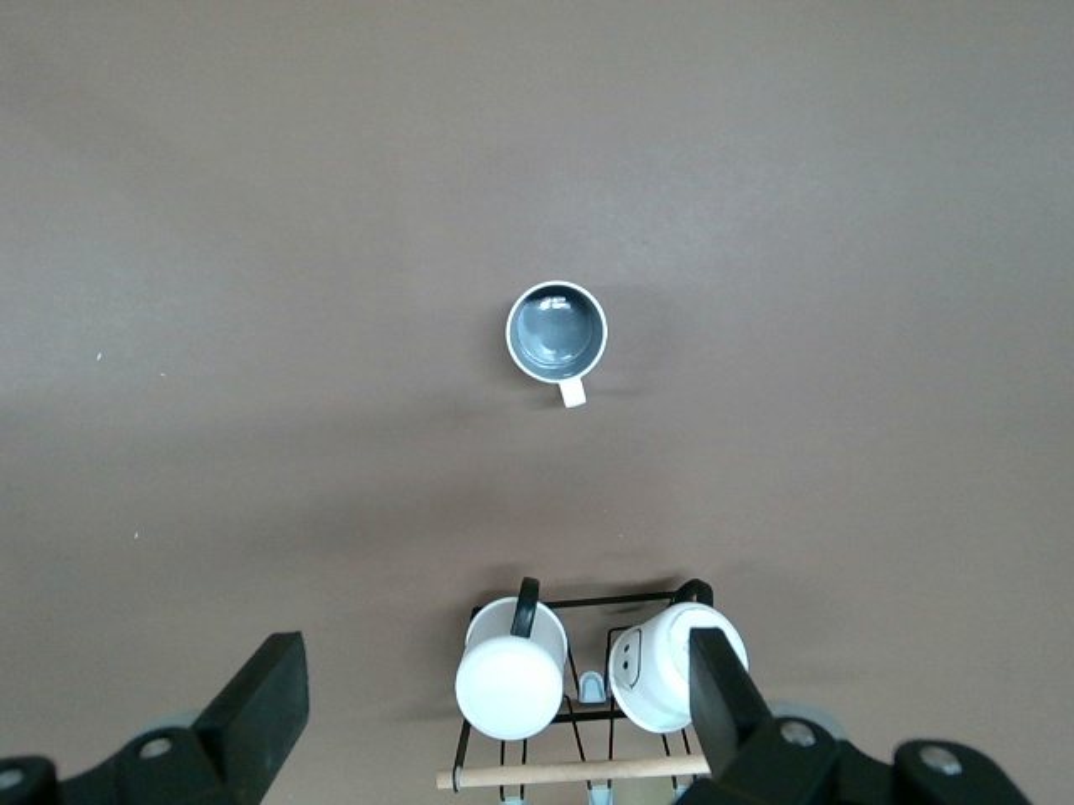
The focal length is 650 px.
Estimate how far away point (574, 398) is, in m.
0.576
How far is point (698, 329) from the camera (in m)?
0.614
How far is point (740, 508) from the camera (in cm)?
64.1
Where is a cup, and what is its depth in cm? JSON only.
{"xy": [557, 322], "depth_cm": 60.3}
